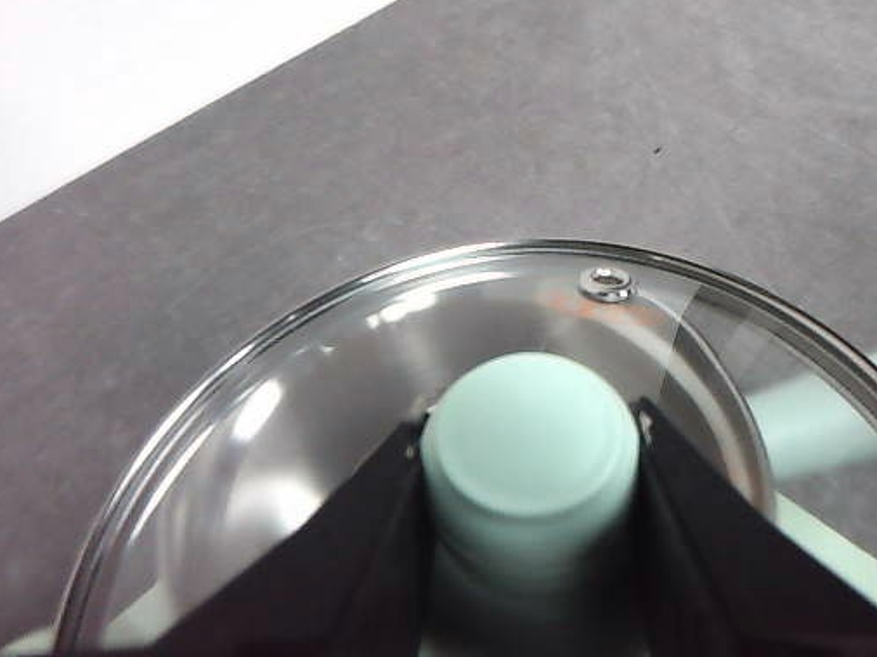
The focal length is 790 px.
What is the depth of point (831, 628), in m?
0.068
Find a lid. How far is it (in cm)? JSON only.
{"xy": [789, 413], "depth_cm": 17.0}
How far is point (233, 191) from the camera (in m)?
0.502
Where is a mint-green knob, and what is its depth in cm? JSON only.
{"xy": [531, 439], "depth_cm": 10.5}
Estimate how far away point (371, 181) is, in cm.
50.5
